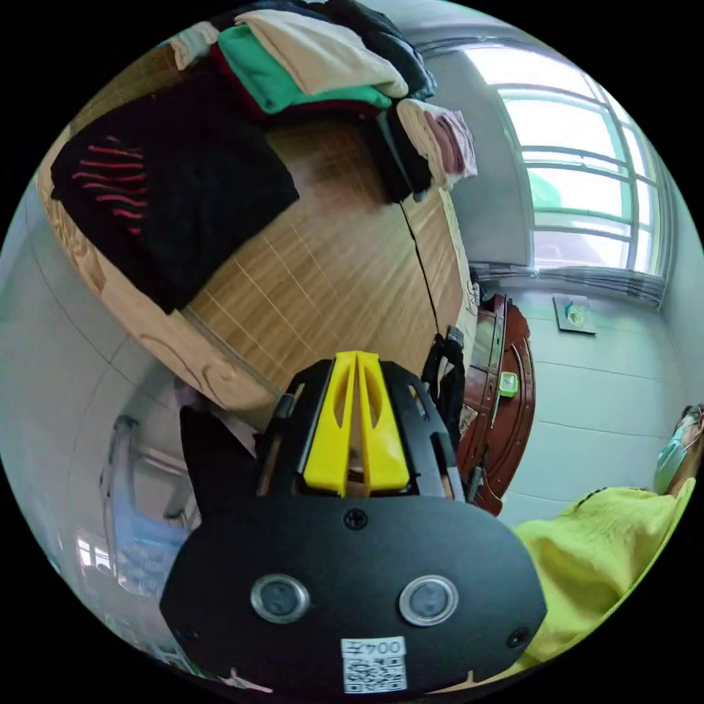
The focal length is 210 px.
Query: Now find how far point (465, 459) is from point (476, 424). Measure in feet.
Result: About 0.8 feet.
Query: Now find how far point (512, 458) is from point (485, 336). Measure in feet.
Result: About 3.3 feet.
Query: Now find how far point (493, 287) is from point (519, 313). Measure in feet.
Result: About 1.8 feet.
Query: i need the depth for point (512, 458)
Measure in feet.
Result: About 3.4 feet.
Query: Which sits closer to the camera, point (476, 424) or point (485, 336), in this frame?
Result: Point (476, 424).
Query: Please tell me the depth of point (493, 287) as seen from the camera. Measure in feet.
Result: About 6.7 feet.
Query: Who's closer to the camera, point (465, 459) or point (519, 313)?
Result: Point (465, 459).
